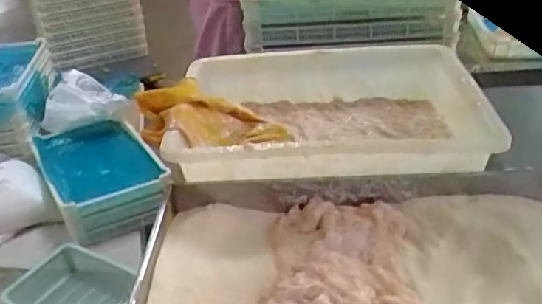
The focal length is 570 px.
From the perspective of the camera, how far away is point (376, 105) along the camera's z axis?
1066 mm

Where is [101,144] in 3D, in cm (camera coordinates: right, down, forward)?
(-65.9, -2.7, 220.7)

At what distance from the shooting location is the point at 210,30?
2.422m

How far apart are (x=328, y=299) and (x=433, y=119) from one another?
0.472 metres

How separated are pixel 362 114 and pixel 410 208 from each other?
278mm

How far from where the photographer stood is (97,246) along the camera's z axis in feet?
6.302

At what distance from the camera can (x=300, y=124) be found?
1.036 metres

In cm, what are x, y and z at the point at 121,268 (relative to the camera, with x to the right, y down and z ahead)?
(-46.3, 36.0, 175.6)

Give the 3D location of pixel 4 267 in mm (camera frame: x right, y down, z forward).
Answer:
(-879, 381, 1868)

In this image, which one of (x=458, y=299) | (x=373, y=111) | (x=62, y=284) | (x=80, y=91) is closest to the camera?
(x=458, y=299)

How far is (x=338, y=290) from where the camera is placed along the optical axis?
666 millimetres

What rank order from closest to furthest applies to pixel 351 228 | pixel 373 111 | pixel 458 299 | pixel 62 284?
1. pixel 458 299
2. pixel 351 228
3. pixel 373 111
4. pixel 62 284

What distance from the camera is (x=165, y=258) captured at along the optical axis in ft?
2.317

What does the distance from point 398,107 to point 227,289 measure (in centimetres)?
52.3

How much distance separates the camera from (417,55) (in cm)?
106.4

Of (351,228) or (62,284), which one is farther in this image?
(62,284)

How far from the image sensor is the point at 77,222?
189.4cm

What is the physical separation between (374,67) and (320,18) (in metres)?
0.409

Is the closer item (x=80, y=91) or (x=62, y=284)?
(x=62, y=284)

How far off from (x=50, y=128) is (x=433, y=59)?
5.592 ft

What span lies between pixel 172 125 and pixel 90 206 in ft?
3.947

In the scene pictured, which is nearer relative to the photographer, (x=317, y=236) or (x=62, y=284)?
(x=317, y=236)

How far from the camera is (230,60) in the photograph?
3.526ft
